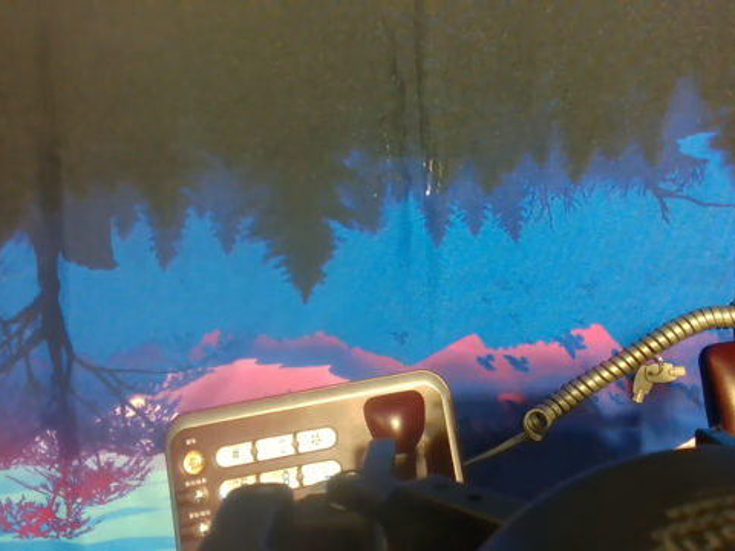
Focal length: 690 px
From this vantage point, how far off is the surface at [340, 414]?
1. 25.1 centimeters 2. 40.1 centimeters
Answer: 2
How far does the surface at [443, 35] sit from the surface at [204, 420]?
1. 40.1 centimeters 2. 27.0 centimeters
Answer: 2
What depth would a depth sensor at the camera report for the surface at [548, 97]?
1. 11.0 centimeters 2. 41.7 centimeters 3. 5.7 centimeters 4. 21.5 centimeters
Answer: 2
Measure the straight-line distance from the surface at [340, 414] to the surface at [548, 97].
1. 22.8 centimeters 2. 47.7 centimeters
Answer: 1
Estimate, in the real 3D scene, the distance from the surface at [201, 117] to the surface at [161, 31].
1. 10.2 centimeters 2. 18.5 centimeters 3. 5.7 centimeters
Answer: 3
